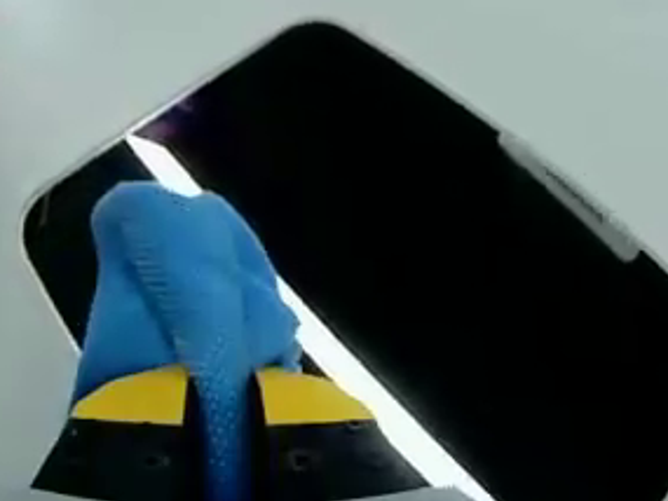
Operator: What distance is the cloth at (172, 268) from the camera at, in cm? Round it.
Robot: About 11 cm from the camera.
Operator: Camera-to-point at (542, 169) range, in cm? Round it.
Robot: Approximately 17 cm.
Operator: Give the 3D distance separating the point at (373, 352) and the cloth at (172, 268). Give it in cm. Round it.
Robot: 7 cm or so.
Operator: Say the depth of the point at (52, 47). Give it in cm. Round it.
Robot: That's 20 cm.
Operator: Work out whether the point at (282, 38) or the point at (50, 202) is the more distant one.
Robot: The point at (282, 38) is further.
